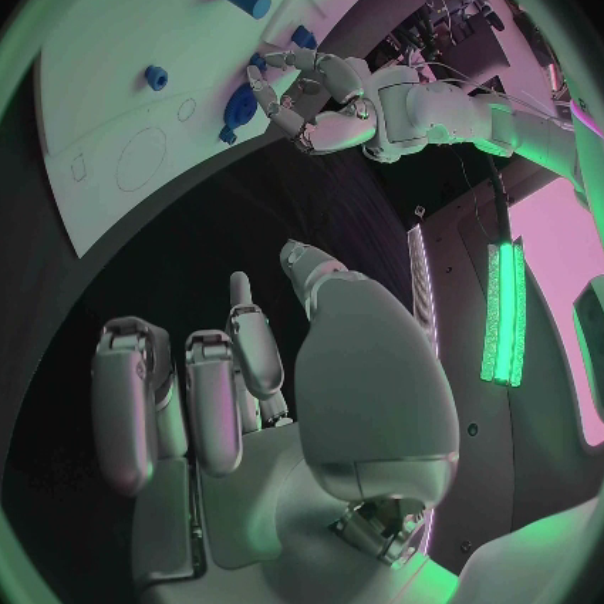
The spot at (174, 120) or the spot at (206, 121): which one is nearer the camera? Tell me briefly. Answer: Going with the spot at (174, 120).
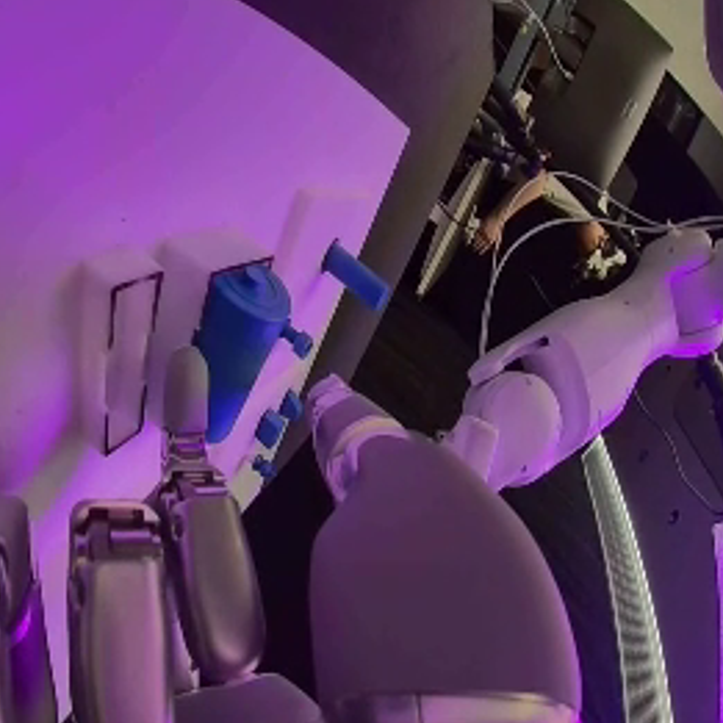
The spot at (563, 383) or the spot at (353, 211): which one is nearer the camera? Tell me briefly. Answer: Going with the spot at (353, 211).
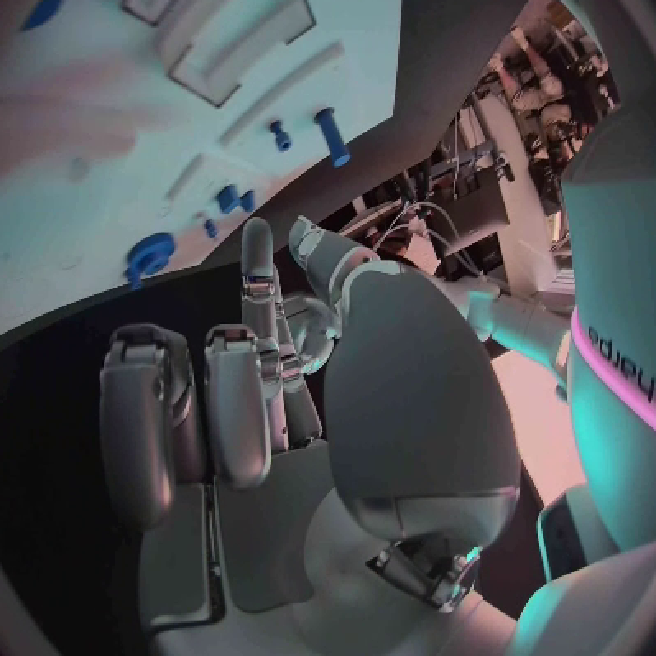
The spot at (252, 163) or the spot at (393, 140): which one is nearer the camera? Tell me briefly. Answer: Going with the spot at (252, 163).
